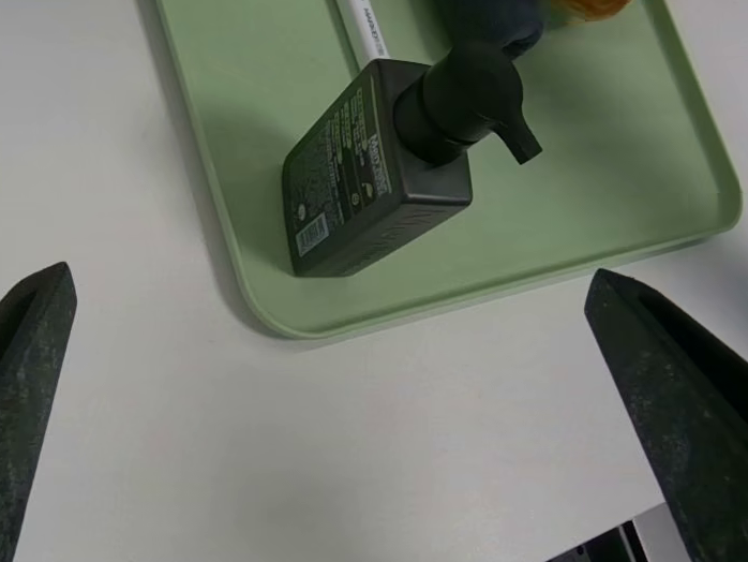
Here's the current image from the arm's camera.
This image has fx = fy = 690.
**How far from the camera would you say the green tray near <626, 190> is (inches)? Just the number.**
17.6

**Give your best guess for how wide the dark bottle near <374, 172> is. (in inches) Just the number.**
2.6

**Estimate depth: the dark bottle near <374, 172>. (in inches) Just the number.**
10.5

